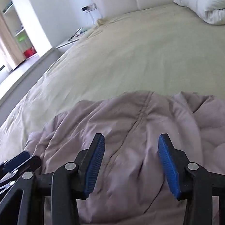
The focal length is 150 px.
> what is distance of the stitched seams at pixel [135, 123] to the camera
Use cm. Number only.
22.0
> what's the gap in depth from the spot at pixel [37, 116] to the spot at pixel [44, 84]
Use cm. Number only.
19.6
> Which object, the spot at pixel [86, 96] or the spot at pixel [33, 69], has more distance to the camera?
spot at pixel [33, 69]
